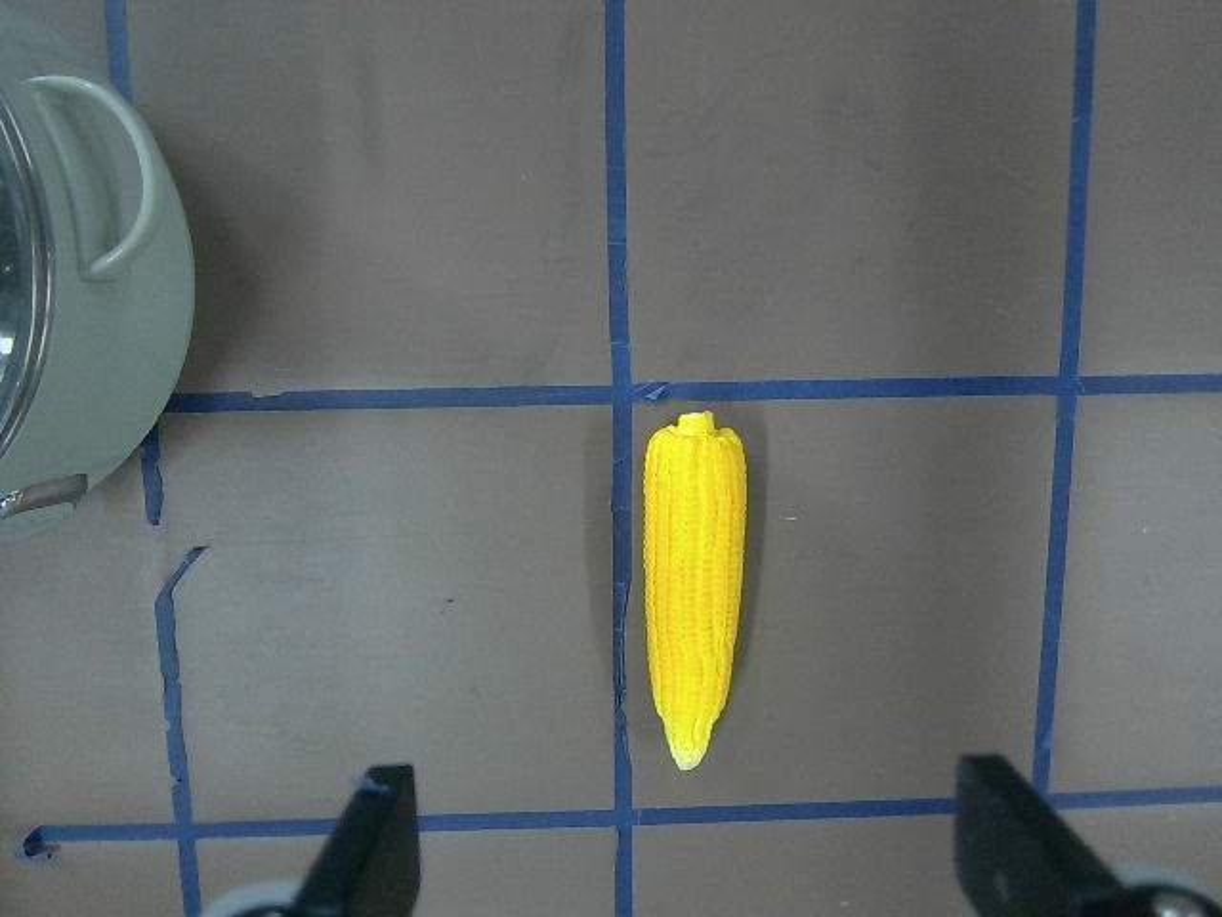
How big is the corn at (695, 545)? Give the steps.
Physical size ≈ 18.8 cm
Endpoints: (695, 413), (695, 765)
Size in pixels = 765 − 413 = 352 px
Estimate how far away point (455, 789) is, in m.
0.495
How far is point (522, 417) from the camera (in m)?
0.464
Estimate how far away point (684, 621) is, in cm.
43.9
